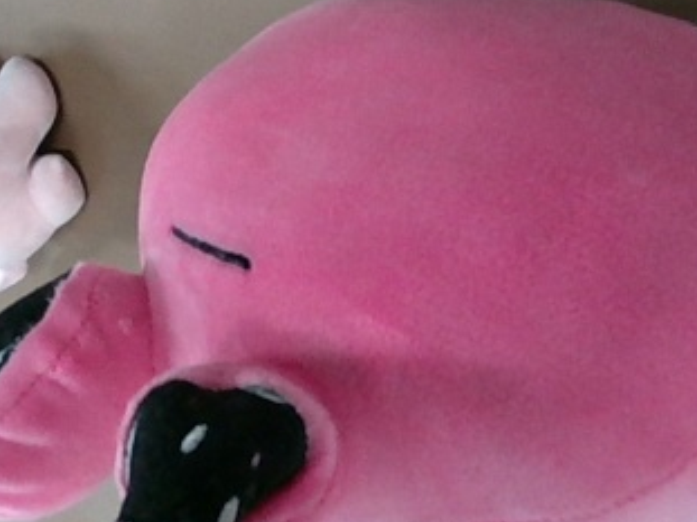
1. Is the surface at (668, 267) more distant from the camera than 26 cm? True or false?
false
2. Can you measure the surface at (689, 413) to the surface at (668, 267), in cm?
3 cm
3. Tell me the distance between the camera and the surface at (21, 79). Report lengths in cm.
44 cm
